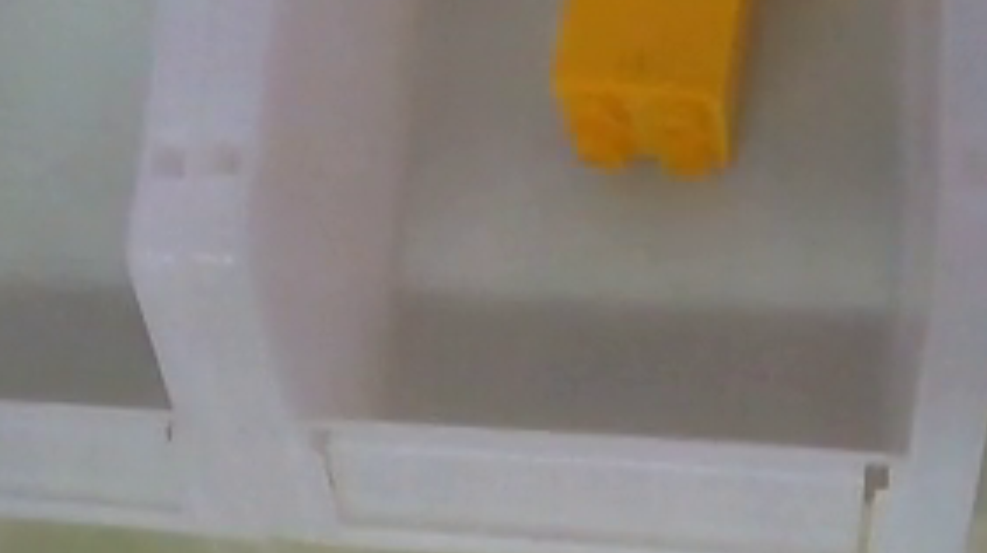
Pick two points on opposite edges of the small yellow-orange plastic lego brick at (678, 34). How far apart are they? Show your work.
True span ≈ 3.3 cm
Edge pixels: (561, 23), (742, 41)
Apparent span = √((742 − 561)² + (41 − 23)²) = 182 px
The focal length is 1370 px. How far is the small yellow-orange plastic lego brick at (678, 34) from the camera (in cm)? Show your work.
Distance from the camera = focal length × true span / apparent span = 1370 × 3.3 / 182 = 24.8 cm
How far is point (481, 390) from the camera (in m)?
0.276
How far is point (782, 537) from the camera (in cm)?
22.3
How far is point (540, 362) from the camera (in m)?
0.274
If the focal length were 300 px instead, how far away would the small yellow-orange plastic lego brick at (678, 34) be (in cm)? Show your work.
Distance from the camera = focal length × true span / apparent span = 300 × 3.3 / 182 = 5.4 cm
